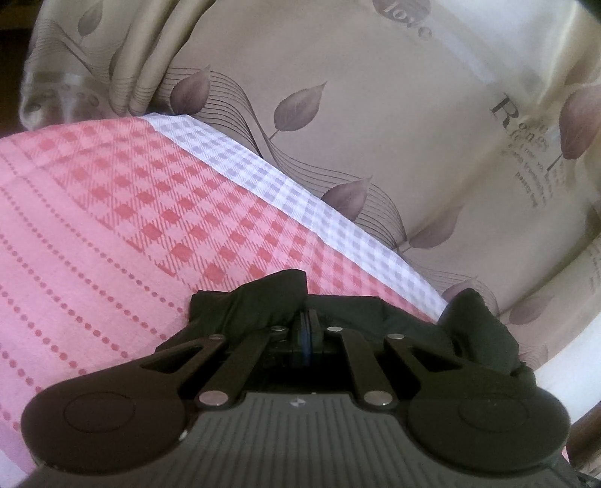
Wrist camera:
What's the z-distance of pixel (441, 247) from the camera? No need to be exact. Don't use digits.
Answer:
Fourteen inches
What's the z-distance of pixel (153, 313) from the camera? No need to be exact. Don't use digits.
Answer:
Five inches
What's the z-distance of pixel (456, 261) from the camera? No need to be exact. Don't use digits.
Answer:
Fifteen inches
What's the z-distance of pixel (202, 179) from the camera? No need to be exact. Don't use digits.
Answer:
Ten inches
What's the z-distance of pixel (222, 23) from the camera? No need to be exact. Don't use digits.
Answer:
Ten inches
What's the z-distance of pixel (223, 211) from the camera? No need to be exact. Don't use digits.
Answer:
Nine inches
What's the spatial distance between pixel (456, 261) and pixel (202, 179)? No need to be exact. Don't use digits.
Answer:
Fourteen inches
